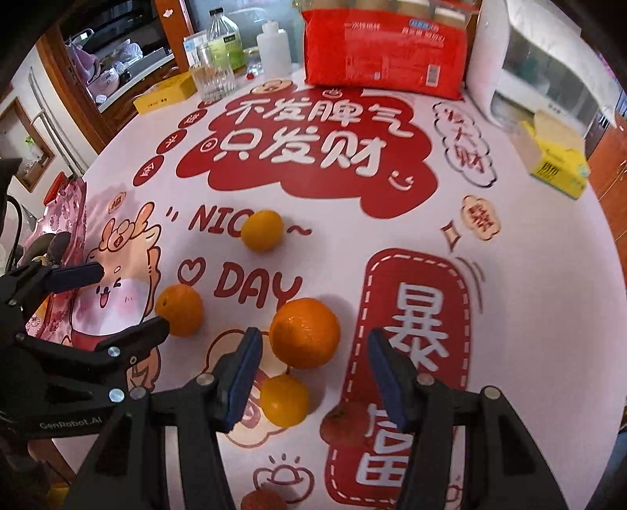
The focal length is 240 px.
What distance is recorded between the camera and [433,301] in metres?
0.170

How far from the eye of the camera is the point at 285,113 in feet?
0.957

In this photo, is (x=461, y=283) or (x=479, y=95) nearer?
(x=461, y=283)

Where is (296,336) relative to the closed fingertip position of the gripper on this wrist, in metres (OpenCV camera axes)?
(-0.011, 0.001, 0.003)

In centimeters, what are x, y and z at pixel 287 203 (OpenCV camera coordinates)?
(-2.6, -6.3, 21.8)

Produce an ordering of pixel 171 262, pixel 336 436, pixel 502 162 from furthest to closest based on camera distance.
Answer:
pixel 502 162
pixel 171 262
pixel 336 436

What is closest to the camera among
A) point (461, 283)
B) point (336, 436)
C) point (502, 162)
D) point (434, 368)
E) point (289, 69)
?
point (336, 436)

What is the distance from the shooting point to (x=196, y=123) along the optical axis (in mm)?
312

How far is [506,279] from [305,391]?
0.198m

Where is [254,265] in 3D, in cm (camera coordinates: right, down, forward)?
(-5.0, -0.4, 19.3)

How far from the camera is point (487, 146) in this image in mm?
249

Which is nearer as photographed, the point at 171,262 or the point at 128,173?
the point at 171,262

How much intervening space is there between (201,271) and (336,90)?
13.90 inches

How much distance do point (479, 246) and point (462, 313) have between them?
0.230 ft

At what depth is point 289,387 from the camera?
0.131 metres

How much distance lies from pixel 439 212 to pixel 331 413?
197 mm

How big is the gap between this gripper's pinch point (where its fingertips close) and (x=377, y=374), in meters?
0.044

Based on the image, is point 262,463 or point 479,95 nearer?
point 262,463

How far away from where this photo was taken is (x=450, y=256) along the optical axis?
184mm

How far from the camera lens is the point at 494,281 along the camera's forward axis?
17.1cm

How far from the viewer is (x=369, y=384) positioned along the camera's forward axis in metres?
0.150

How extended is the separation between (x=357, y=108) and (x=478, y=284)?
0.285 meters

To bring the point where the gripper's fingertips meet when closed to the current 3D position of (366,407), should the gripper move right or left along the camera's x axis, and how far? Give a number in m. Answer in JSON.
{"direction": "right", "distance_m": 0.032}

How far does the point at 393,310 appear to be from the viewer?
170mm

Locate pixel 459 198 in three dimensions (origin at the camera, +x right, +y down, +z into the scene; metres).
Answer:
(0.151, -0.075, 0.210)

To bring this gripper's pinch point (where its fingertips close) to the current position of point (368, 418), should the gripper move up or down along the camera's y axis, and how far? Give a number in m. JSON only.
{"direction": "down", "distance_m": 0.054}

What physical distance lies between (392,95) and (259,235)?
34.0 cm
